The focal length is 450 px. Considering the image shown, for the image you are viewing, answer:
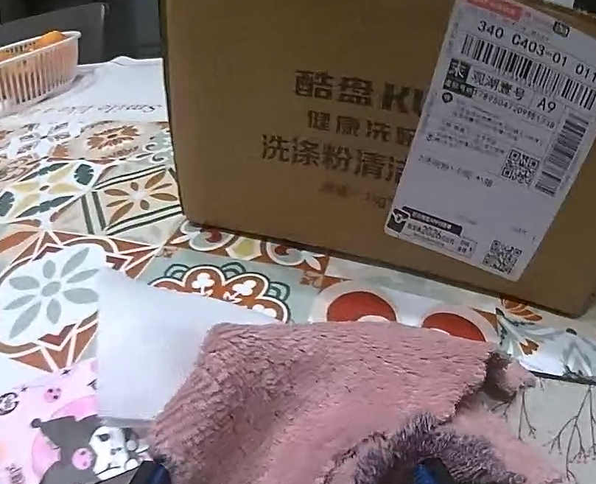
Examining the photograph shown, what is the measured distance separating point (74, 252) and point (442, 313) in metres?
0.205

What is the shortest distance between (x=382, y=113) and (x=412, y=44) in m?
0.034

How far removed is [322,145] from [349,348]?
10.1 centimetres

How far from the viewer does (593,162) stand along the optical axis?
167 millimetres

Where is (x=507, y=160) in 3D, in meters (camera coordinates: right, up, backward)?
(0.090, 0.039, -0.182)

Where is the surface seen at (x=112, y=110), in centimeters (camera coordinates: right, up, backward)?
(-20.0, 15.4, -46.1)

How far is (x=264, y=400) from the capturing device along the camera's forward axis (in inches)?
4.97

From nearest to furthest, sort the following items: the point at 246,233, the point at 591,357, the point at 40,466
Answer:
the point at 40,466
the point at 591,357
the point at 246,233

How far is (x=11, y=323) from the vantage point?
194mm

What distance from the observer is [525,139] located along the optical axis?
17.4 centimetres

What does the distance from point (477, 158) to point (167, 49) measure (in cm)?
15.0

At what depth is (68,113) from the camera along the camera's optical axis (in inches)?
18.39

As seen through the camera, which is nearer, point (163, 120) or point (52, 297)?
point (52, 297)

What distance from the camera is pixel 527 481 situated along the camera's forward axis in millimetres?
110

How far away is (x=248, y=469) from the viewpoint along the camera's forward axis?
0.118 meters

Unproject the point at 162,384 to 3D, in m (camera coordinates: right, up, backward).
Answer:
(-0.039, -0.039, -0.121)

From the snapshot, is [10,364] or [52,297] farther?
[52,297]

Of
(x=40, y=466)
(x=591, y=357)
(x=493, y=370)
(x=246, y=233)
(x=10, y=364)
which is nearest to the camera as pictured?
(x=40, y=466)

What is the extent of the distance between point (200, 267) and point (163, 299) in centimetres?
8.1

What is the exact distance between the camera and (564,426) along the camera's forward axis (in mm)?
132

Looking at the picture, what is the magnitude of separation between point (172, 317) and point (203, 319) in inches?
0.46

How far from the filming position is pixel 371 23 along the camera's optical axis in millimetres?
169

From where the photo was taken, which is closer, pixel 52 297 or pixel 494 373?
pixel 494 373
